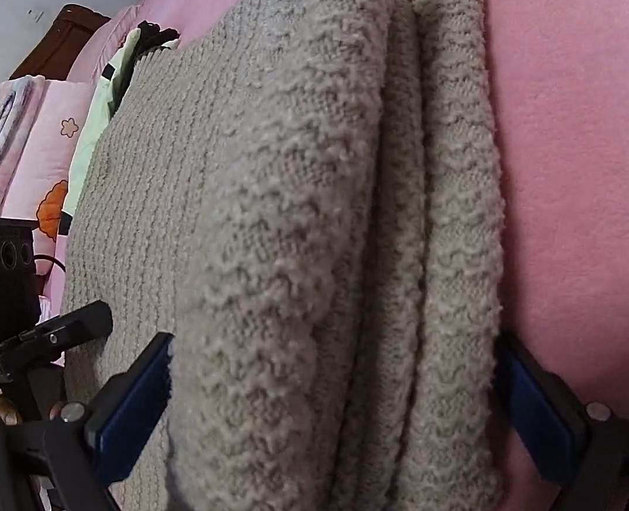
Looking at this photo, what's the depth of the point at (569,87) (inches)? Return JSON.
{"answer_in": 2.6}
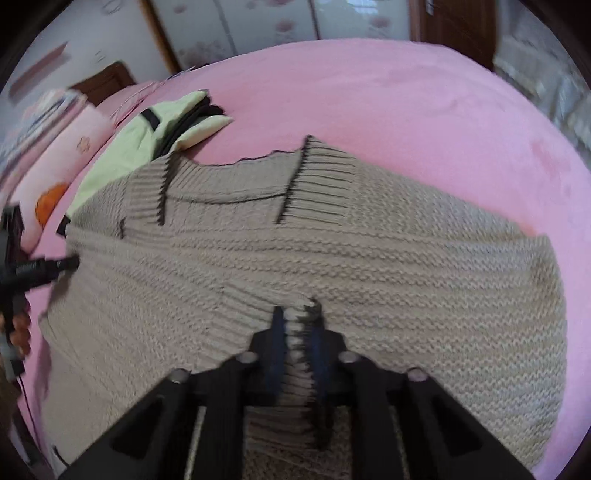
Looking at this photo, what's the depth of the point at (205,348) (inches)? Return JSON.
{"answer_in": 4.7}
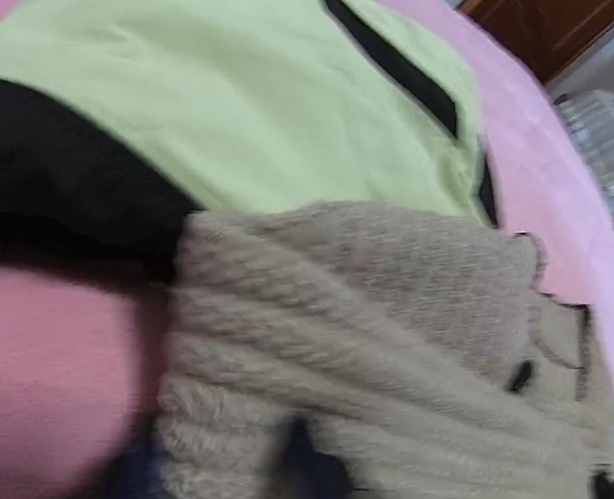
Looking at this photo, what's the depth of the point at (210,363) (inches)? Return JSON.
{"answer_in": 3.7}
